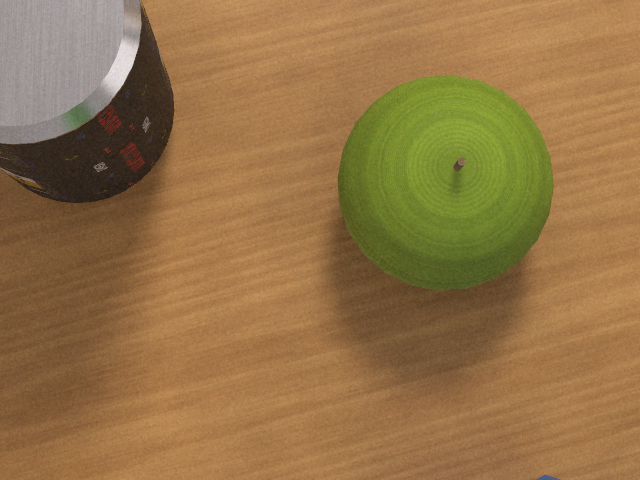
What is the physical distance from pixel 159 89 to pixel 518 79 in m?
0.136

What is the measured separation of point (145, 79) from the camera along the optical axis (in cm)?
38.9

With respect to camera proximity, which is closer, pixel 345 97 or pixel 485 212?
pixel 485 212

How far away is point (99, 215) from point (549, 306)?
0.160 metres

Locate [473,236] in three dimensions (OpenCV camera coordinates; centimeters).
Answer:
(4.7, -0.1, 42.0)

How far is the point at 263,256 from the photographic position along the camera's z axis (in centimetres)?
47.7

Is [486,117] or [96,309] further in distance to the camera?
[96,309]

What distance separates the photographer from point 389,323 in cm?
47.5

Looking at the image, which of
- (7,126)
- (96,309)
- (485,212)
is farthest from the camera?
(96,309)

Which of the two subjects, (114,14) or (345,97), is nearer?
(114,14)

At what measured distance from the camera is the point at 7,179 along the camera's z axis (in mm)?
477

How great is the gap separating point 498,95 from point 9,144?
15.7 cm

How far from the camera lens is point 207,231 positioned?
18.78 inches

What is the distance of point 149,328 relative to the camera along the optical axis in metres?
0.473

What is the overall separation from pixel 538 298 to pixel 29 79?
0.204 meters

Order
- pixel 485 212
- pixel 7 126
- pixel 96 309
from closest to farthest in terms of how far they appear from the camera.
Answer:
1. pixel 7 126
2. pixel 485 212
3. pixel 96 309

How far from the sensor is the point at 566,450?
1.550ft

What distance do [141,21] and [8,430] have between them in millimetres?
171

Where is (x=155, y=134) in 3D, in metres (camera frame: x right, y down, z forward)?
(-0.053, -0.034, 0.444)

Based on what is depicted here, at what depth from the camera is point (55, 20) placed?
35.9 cm

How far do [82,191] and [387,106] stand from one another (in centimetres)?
10.3

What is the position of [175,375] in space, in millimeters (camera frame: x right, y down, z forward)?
(-50, 47, 471)

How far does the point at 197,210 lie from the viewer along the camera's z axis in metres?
0.478
